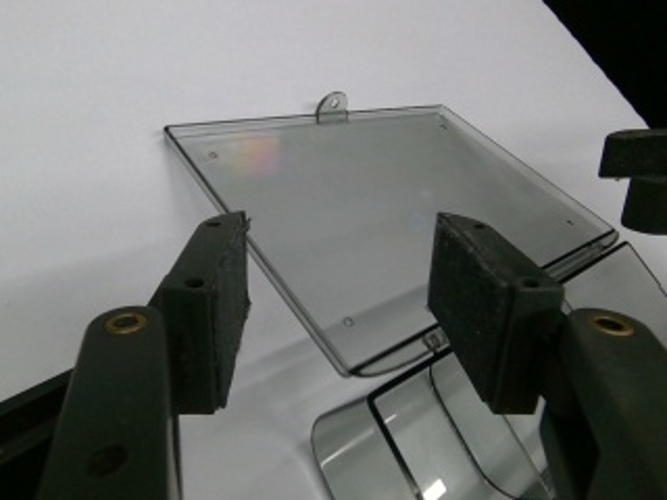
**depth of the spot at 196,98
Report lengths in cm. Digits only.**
19.9

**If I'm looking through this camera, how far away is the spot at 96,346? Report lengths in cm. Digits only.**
6.1

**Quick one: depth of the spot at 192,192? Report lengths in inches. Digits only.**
6.9

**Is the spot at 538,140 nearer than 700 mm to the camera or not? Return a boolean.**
True

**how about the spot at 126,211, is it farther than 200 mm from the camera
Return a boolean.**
False

